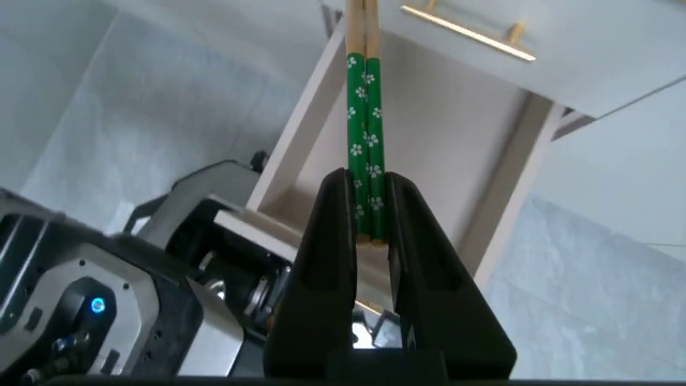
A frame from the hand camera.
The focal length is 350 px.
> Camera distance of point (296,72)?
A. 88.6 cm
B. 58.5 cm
A.
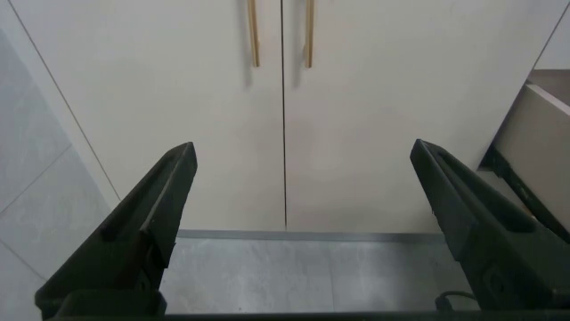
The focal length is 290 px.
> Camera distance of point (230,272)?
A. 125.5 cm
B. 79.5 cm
B.
